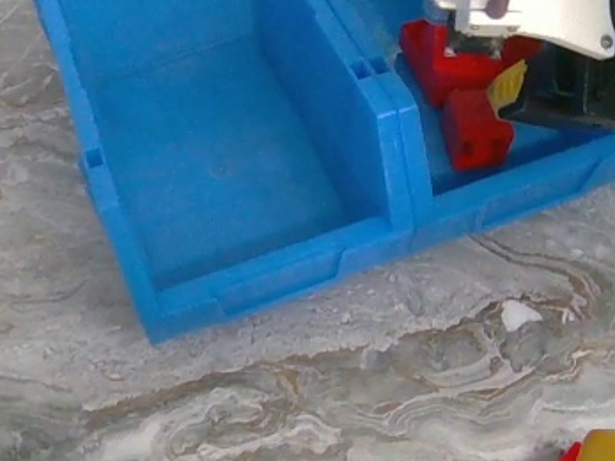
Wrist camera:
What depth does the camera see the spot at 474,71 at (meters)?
About 0.462m.

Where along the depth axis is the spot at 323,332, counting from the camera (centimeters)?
About 40.8cm.

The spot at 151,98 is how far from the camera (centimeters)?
About 48.7cm.

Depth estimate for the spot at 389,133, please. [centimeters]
About 35.0cm.

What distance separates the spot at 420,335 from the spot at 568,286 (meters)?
About 0.092m.

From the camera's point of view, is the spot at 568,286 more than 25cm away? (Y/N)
Y.

